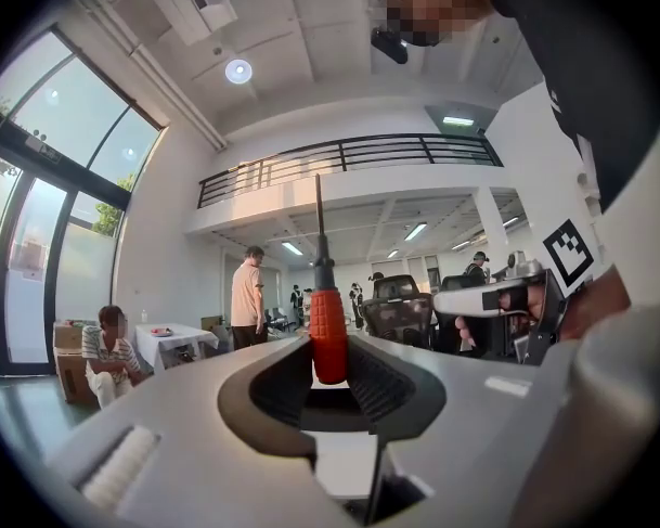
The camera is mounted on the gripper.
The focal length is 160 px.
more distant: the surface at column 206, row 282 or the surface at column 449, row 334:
the surface at column 206, row 282
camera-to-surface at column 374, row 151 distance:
2.6m
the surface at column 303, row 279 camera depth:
7.1m
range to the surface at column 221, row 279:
3.7m
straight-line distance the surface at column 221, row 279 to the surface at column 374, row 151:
4.4m
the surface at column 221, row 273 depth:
3.7m
